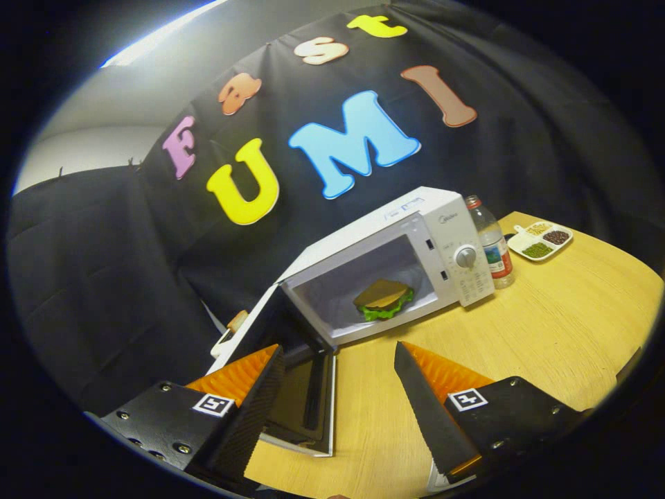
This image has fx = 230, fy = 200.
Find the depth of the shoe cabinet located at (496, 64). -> This photo doesn't show any shoe cabinet.
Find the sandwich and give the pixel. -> (384, 299)
